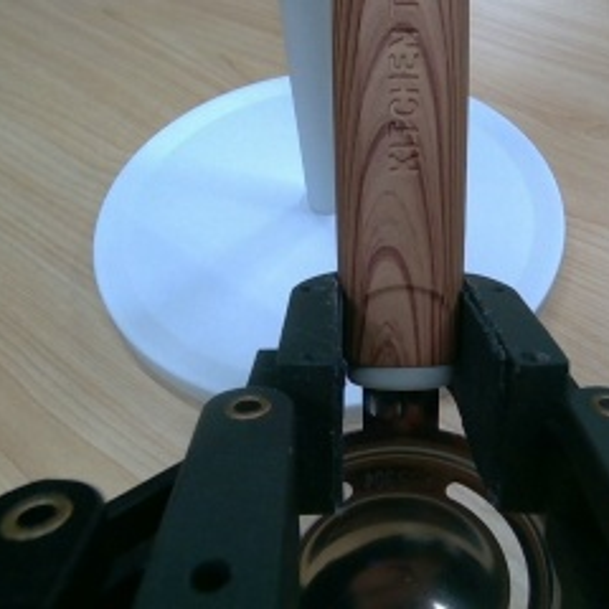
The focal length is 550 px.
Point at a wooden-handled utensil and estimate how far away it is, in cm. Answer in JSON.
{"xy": [402, 163], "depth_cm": 9.4}
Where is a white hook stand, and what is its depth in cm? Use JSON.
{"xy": [211, 239], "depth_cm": 23.9}
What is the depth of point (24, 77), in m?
0.34
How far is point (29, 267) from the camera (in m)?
0.25
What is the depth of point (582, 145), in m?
0.28
